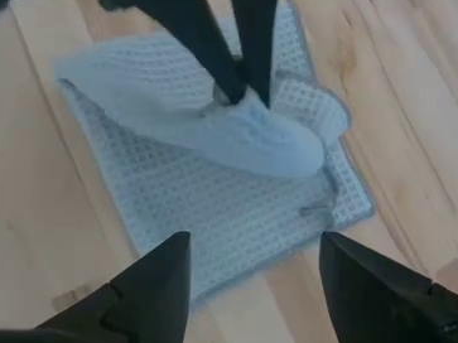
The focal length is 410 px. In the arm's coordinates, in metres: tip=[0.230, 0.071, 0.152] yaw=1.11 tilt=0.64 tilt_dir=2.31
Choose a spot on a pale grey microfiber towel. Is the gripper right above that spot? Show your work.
Pale grey microfiber towel: at (254, 216)
Going straight down, the gripper lands at: (167, 260)
Offset right in the picture ≈ 0.062 m
Offset up in the picture ≈ 0.032 m
Picture right, in the arm's axes = (cos(yaw), sin(yaw)) = (cos(1.11), sin(1.11)) = (0.445, 0.896)
Picture up, in the arm's axes = (-sin(yaw), cos(yaw)) = (-0.896, 0.445)
Move = offset right * picture right + offset up * picture up = 0.062 * (0.445, 0.896) + 0.032 * (-0.896, 0.445) = (-0.001, 0.070) m
New position = tip + move = (0.230, 0.071) + (-0.001, 0.070) = (0.229, 0.141) m
Length of the move = sqrt((-0.001)^2 + 0.070^2) = 0.070 m
Lined up (within 0.02 m)? 0.070 >= 0.02, so no
